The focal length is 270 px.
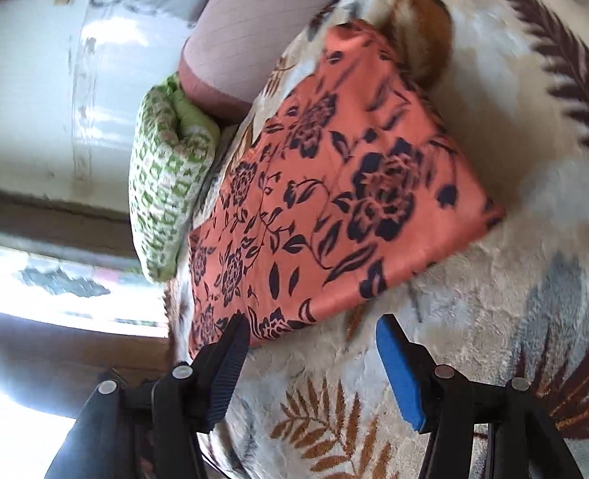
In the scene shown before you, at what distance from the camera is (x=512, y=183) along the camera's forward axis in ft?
0.363

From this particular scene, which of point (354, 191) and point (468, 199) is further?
point (354, 191)

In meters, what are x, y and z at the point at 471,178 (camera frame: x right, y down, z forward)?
(0.072, -0.026, 0.092)

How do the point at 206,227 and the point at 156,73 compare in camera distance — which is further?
the point at 156,73

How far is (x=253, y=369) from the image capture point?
30.3 centimetres

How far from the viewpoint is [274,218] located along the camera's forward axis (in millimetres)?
279

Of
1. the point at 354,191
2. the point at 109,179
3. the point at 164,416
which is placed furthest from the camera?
the point at 109,179

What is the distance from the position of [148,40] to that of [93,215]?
1.162 meters

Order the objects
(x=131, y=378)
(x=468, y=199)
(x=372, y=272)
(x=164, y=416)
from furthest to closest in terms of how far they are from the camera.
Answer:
(x=131, y=378)
(x=372, y=272)
(x=468, y=199)
(x=164, y=416)

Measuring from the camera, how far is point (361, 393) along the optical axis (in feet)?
0.547

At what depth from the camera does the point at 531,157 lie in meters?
0.099

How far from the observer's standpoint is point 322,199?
21.1 centimetres

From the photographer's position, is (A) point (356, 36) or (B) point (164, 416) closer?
(B) point (164, 416)

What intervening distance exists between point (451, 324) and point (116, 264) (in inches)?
52.99

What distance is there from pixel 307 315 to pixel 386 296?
0.192 ft

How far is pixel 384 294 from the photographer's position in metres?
0.175

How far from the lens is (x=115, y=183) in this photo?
1107 mm

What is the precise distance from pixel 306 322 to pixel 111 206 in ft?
4.489

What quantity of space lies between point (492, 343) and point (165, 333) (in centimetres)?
126.6

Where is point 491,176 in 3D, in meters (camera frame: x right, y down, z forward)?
(0.112, -0.037, 0.123)

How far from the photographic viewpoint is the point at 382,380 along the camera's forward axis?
0.510ft

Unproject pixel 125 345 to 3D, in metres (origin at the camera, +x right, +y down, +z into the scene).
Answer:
(-0.737, 0.449, 0.945)

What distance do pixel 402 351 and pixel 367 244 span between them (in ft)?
0.266
